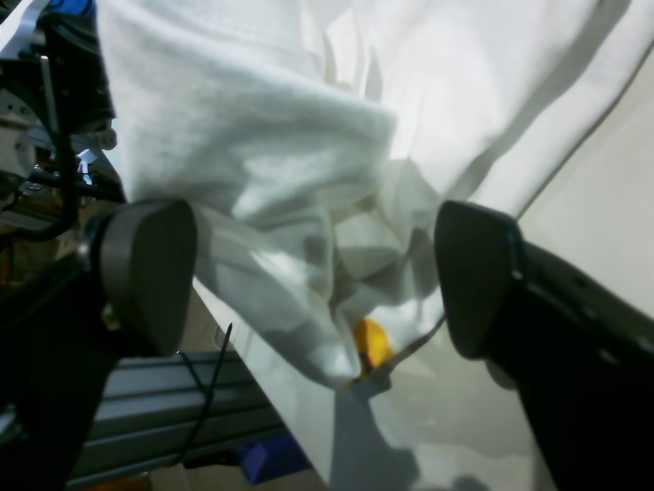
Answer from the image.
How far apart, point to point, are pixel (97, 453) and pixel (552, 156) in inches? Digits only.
11.4
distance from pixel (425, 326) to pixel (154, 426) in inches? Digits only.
7.6
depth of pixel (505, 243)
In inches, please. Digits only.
2.8
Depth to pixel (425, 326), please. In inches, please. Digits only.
6.5
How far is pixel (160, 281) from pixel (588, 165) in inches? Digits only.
6.1
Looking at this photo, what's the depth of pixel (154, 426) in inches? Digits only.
9.6
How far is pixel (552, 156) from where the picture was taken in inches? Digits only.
5.7
